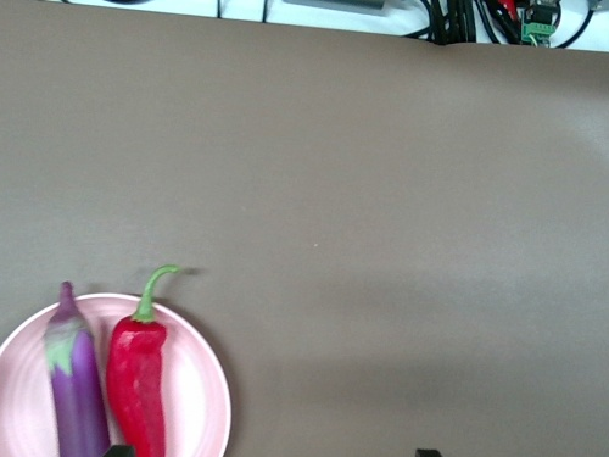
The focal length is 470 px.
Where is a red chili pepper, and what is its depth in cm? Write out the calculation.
Pixel: (135, 366)
Opposite edges: (106, 368), (161, 372)
Span in the image = √((161 − 106)² + (372 − 368)²) = 55 px
Real span ≈ 4.1 cm
Distance from the camera = focal length × real span ÷ span in the image = 470 × 4.1 ÷ 55 = 35.0 cm
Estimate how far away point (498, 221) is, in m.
0.437
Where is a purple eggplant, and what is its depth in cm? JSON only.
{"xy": [80, 414], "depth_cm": 35.6}
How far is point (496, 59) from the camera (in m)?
0.433
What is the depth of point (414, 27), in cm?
43.1
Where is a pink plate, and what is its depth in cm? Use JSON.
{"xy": [16, 417], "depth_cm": 39.0}
